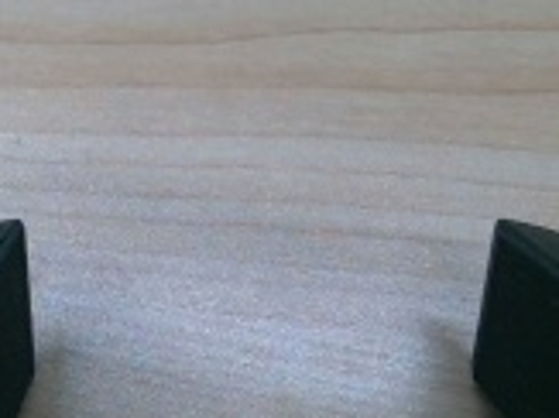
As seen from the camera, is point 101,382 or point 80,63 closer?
point 101,382

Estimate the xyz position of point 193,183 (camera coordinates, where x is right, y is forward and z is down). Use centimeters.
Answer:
(-1.4, 12.0, -0.4)

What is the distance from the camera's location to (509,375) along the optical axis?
0.087 metres

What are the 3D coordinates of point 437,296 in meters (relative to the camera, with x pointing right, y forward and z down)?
(0.023, 0.114, 0.013)

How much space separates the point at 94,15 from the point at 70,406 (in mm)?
75

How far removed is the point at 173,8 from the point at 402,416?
0.084 m

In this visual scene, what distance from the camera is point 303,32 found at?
0.140 metres

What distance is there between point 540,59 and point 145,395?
9.3cm

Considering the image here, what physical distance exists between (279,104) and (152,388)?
55 millimetres

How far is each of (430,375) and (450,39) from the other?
0.066m

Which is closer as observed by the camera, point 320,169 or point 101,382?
point 101,382

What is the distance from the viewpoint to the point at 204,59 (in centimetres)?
13.4

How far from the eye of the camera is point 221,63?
0.134m

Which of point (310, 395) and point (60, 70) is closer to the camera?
point (310, 395)

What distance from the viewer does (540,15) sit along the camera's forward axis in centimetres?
14.7

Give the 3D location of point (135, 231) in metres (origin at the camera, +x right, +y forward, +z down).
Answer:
(-0.023, 0.115, 0.003)

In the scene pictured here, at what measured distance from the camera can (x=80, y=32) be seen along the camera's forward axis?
5.32 inches

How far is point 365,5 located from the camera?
14.5 cm

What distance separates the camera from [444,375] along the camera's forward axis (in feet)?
0.352

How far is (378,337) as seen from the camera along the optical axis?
0.109 meters
